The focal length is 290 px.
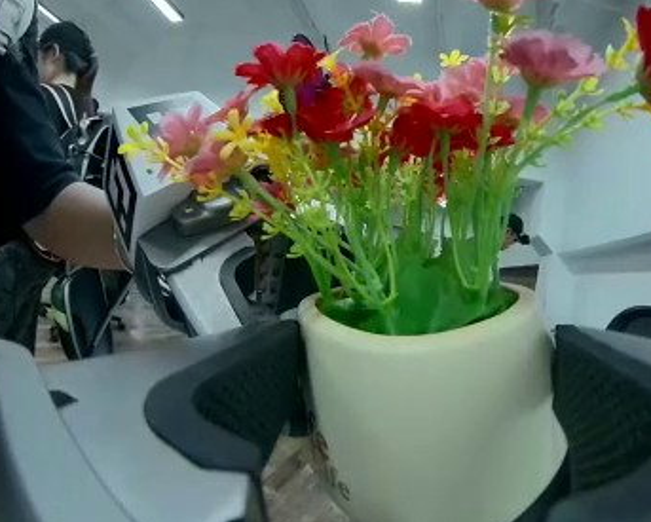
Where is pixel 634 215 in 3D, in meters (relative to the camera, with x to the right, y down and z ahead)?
(1.469, -0.134, 0.860)

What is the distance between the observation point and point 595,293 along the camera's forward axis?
1.447 metres

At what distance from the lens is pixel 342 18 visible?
240.1cm

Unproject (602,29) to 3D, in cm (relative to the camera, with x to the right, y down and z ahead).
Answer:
(188.3, -160.4, 95.0)

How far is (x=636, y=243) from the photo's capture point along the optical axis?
0.957 m

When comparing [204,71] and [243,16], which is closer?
[243,16]

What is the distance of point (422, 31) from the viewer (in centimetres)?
214.4

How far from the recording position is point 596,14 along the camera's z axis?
0.871 metres

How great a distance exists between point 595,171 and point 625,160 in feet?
1.373

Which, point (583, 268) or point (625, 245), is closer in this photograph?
point (625, 245)

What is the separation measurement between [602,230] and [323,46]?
139.13 inches

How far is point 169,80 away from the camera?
337.5 centimetres

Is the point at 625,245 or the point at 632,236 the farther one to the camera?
the point at 625,245

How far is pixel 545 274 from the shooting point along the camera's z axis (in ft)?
6.795

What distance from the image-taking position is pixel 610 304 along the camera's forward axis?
1235 millimetres

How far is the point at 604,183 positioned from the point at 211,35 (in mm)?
4549

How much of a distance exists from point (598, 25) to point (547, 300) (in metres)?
2.326
